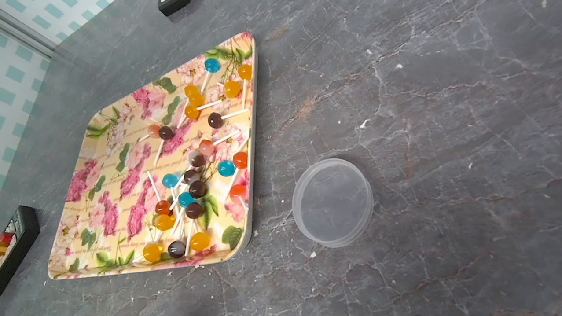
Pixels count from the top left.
Verify: width of the lid @ (333,193) > 3 cm?
yes
What's the distance from my viewpoint to the flowered tray? Report lengths in cm. Just the number.
33.9
